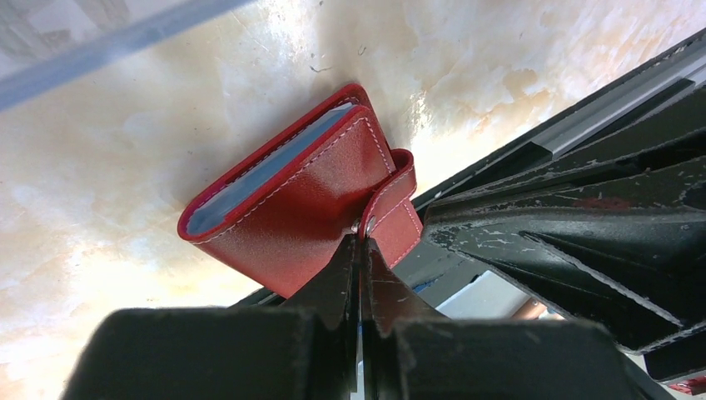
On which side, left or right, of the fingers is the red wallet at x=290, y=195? left
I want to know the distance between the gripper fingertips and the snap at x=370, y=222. 0.012 metres
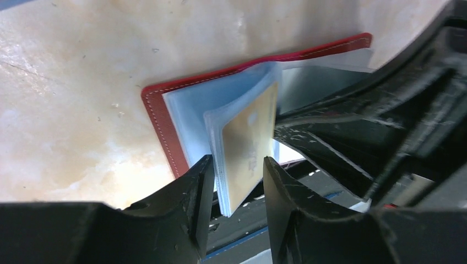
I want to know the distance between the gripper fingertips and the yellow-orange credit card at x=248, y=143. 0.014 metres
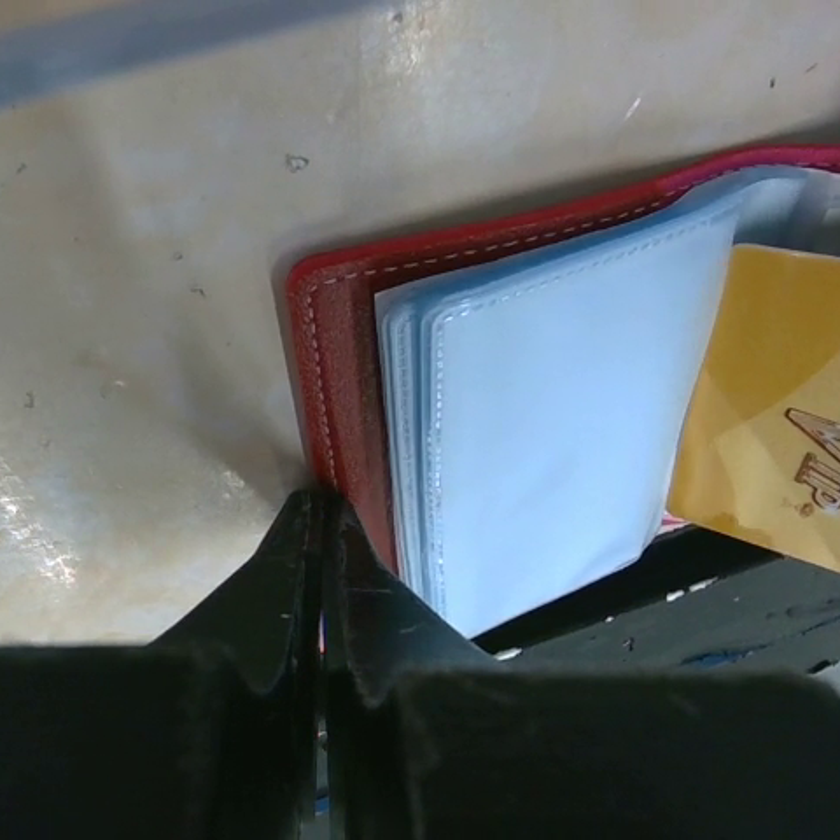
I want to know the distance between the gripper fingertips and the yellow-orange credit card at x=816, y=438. 0.094 metres
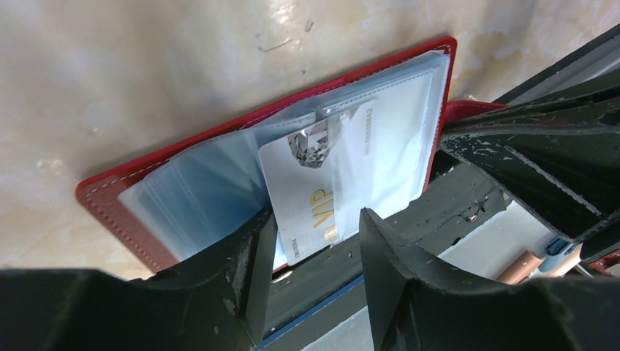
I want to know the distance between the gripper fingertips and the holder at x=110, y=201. 0.083 metres
